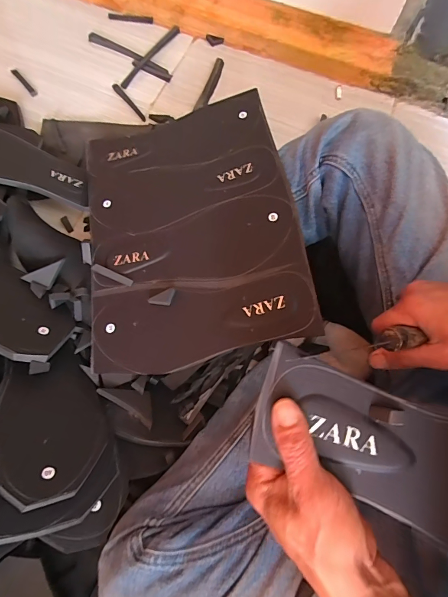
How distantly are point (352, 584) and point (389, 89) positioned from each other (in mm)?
725

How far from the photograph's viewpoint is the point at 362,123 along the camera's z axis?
376 mm

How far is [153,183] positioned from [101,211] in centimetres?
8.0

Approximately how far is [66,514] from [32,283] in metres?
0.262

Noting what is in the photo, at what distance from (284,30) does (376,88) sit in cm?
19.6

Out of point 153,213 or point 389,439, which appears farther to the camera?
point 153,213

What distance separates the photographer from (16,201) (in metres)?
0.452

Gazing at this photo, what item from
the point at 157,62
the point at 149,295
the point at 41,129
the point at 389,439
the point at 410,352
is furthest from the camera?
the point at 157,62

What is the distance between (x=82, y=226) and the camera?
530 millimetres

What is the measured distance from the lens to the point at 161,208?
1.456 feet

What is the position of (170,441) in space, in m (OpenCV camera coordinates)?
(-0.062, 0.165, 0.399)

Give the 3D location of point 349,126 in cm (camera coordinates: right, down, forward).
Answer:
(14.0, -19.1, 38.4)

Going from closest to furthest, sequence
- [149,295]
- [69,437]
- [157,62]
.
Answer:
[69,437], [149,295], [157,62]

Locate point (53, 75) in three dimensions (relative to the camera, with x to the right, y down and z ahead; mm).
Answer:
(-302, -396, 611)

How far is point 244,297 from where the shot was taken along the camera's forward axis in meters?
0.381

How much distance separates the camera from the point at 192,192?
1.461 ft

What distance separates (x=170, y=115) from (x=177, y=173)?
0.645 ft

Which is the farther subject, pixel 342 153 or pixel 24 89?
pixel 24 89

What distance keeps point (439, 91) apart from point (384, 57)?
114 mm

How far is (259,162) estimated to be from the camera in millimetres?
430

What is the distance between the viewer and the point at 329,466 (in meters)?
0.229

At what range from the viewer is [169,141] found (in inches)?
18.92

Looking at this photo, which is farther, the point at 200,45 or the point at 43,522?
the point at 200,45
